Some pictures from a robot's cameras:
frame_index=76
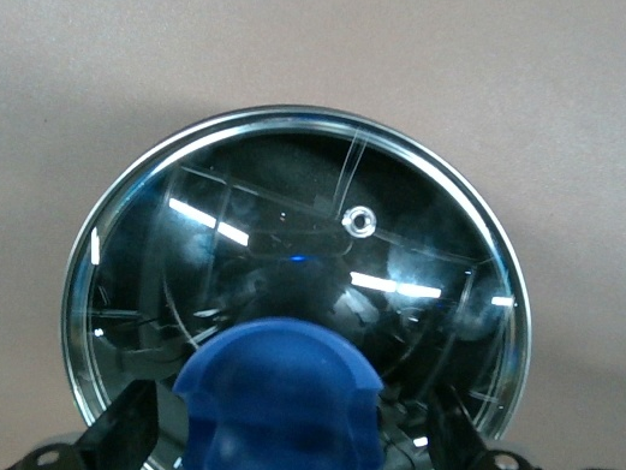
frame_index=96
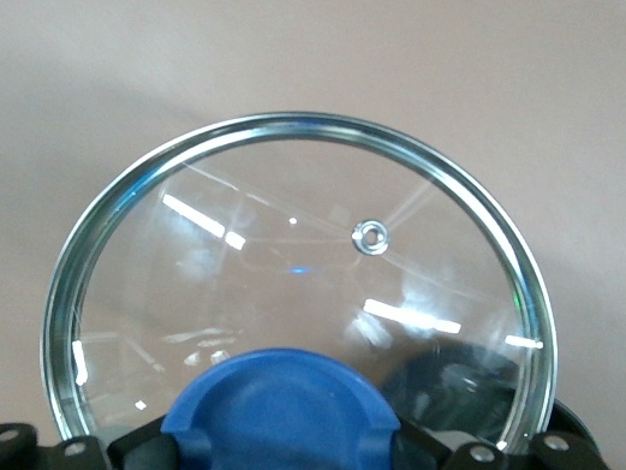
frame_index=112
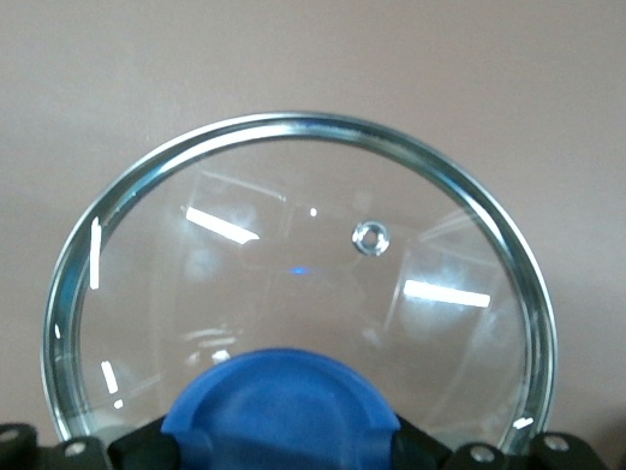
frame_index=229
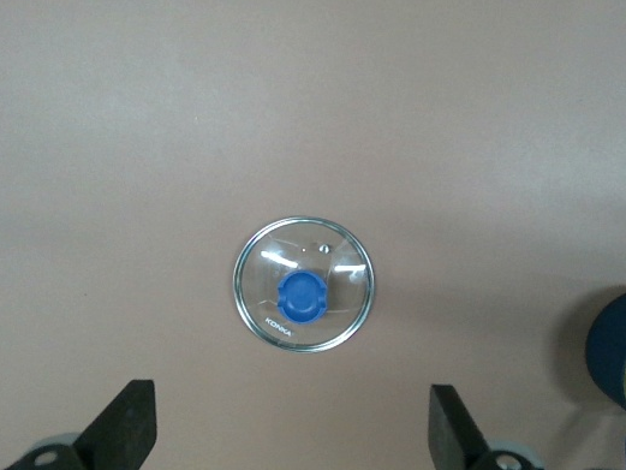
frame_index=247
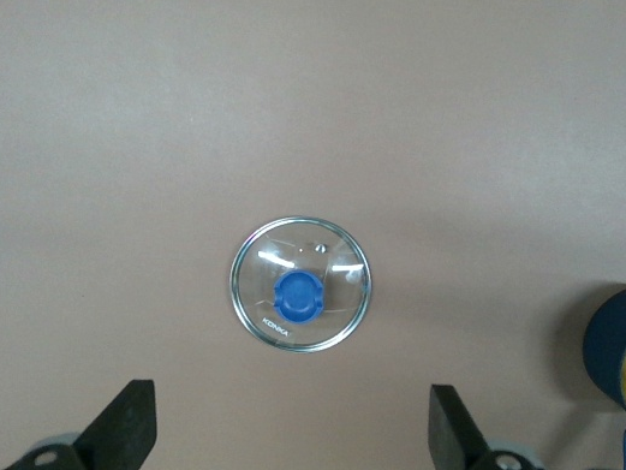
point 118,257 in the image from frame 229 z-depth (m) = 0.58
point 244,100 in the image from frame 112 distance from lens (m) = 0.43
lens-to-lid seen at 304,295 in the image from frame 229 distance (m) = 0.52
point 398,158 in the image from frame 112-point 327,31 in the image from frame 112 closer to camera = point 398,158 in the image from frame 112
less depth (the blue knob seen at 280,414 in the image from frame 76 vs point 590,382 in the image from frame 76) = blue knob seen at 280,414 in the image from frame 76
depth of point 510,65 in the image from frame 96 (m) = 0.36
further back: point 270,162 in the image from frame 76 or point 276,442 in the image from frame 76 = point 270,162 in the image from frame 76
